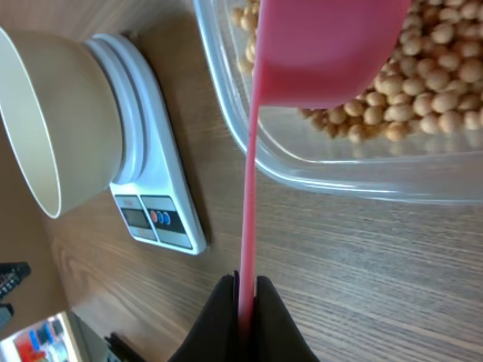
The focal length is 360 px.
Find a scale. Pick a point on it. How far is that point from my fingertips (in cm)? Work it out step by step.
Where the fingertips would meet: pixel (245, 293), depth ≈ 9.5 cm
Scale: pixel (150, 188), depth ≈ 34.2 cm
Forward = object depth - fingertip depth = 34.2 - 9.5 = 24.7 cm
Right of the fingertips ≈ -9.0 cm
Down from the fingertips ≈ -1.0 cm
Straight-line distance = √(forward² + right² + down²) = √(24.7² + (-9.0)² + (-1.0)²) = 26.3 cm
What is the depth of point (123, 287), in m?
0.58
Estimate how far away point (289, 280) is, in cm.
26.2
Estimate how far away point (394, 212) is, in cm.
18.4
